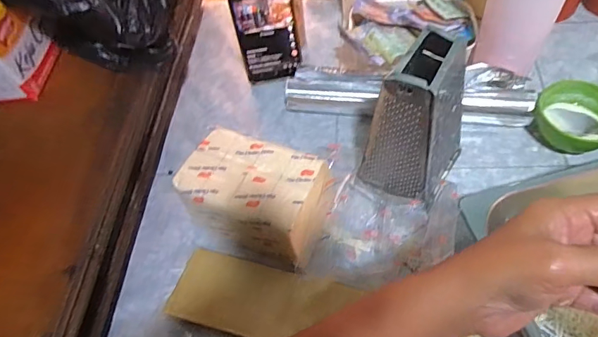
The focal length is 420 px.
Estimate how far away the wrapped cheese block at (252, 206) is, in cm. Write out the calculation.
Opposite edges: (176, 171), (320, 231)
Actual size ≈ 16.2 cm
Size in the image = sqrt((320 - 176)^2 + (231 - 171)^2) = 156 px
Depth = focal length * actual size / size in the image = 420 * 16.2 / 156 = 43.6 cm
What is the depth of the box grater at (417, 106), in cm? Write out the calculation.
Opposite edges: (445, 33), (398, 197)
Actual size ≈ 17.2 cm
Size in the image = sqrt((445 - 398)^2 + (197 - 33)^2) = 171 px
Depth = focal length * actual size / size in the image = 420 * 17.2 / 171 = 42.2 cm
